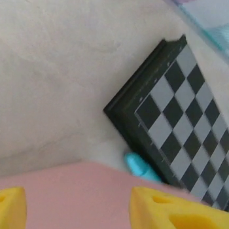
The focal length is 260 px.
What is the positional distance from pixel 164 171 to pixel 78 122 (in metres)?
0.161

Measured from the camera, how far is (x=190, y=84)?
1.467 ft

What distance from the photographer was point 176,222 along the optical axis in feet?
0.246

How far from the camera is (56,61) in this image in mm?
325

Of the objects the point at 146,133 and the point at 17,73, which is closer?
the point at 17,73

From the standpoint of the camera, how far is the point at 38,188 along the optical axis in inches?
10.20

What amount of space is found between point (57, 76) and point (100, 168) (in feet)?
0.433

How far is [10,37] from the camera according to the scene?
0.283 m

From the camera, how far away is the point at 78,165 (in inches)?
13.69

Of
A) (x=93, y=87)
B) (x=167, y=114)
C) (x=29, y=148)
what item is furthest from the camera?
(x=167, y=114)

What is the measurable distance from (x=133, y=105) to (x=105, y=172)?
10.1cm

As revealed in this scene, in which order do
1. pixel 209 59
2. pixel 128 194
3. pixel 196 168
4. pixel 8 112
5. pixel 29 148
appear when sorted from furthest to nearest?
pixel 209 59, pixel 196 168, pixel 29 148, pixel 8 112, pixel 128 194

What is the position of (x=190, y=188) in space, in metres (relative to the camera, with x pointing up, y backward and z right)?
(-0.126, -0.469, 0.129)

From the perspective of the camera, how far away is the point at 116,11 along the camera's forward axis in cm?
38.6

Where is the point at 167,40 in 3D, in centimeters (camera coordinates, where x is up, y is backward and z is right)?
(13.1, -46.4, 9.1)

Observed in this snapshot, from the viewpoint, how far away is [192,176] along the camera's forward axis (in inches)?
18.47

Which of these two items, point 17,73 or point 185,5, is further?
point 185,5

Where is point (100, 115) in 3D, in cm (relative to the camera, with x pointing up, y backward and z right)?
(-0.1, -37.9, -2.1)

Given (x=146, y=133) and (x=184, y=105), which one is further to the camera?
(x=184, y=105)

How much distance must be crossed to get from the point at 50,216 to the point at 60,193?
0.158 ft

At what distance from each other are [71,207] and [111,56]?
0.237 meters

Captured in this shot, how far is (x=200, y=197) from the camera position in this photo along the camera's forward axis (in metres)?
0.492

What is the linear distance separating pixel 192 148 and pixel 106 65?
0.211 metres
